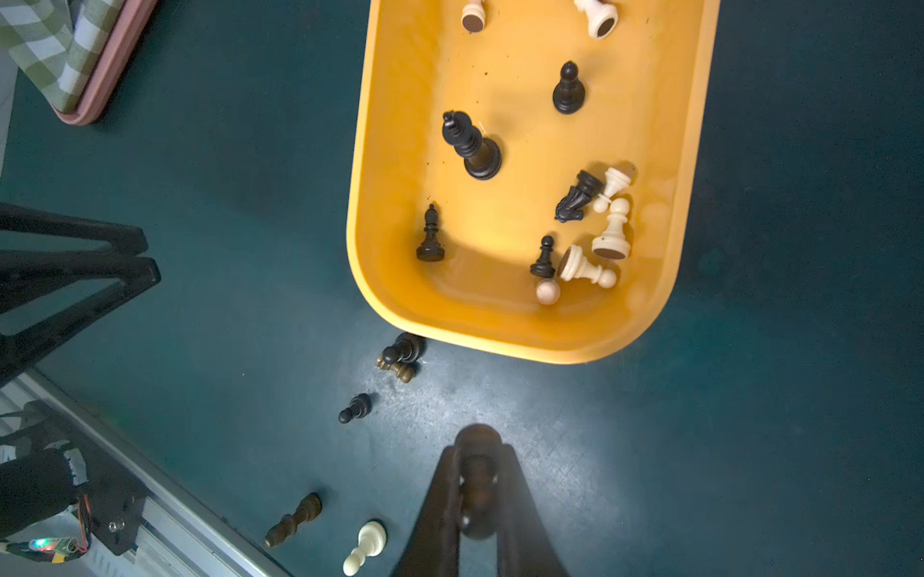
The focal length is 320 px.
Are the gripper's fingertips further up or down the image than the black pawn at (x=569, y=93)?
down
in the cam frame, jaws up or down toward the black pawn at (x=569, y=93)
up
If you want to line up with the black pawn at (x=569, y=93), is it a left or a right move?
right
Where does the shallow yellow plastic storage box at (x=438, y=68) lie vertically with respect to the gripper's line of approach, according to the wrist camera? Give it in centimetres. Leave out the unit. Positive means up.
11.3
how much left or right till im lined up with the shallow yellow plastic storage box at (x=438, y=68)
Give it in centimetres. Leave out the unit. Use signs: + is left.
2.2
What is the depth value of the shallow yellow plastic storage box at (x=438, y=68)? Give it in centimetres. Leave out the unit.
22.7
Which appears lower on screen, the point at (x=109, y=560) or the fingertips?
the point at (x=109, y=560)
